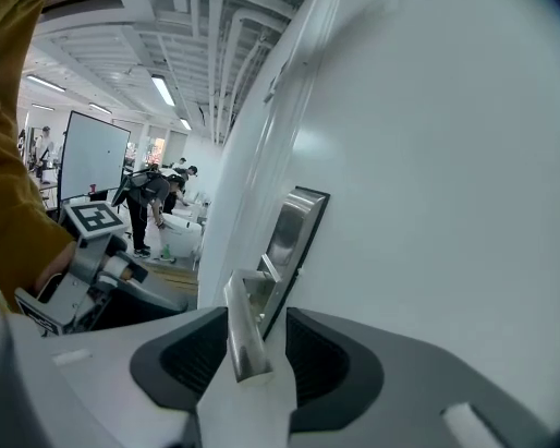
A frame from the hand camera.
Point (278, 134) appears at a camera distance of 28 cm.
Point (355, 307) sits 10 cm from the camera.
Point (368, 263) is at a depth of 10 cm.
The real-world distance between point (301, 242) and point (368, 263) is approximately 7 cm.
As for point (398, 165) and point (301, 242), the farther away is point (301, 242).
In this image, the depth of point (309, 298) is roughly 14 cm.
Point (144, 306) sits 13 cm from the camera.
